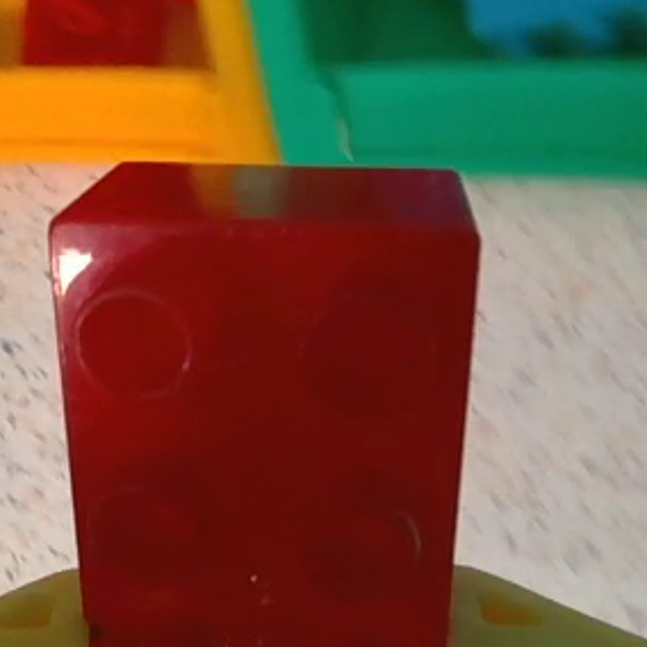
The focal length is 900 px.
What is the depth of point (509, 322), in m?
0.22
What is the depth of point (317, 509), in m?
0.07
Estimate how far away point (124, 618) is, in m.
0.07
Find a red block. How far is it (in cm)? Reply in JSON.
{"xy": [265, 320], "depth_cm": 6.4}
